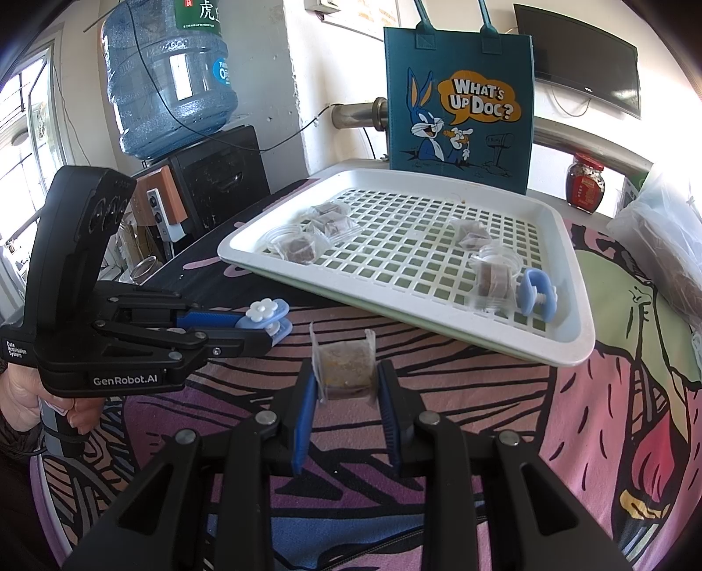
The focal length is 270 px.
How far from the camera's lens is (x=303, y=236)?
0.239 meters

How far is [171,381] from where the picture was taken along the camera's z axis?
4.11 inches

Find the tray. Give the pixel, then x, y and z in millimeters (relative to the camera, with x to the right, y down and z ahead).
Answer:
(566, 347), at (124, 29, 114)

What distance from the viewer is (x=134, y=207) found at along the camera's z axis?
421mm

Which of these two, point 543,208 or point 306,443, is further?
point 543,208

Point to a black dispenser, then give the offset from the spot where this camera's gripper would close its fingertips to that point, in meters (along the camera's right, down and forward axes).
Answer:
[211,176], offset (-0.247, -0.254, 0.278)

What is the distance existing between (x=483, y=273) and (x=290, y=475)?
17.8 centimetres

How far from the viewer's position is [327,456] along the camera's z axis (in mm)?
125

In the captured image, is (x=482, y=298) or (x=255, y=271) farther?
(x=255, y=271)

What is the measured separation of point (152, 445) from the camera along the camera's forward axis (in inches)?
4.96

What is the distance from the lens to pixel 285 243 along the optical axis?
23.3cm

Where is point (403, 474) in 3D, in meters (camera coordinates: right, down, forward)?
(0.016, 0.052, 0.065)

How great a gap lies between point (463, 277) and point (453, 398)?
10.3 cm

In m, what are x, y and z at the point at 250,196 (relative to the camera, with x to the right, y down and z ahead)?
(-0.202, -0.209, 0.509)

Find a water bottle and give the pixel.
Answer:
(171,75)

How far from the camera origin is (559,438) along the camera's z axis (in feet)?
0.346

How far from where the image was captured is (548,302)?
14.9 centimetres

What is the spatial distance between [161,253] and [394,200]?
0.548 m

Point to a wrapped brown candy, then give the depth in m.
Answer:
(345,363), 0.111 m

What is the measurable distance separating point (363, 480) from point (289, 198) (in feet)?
0.967

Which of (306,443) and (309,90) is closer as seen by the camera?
(306,443)
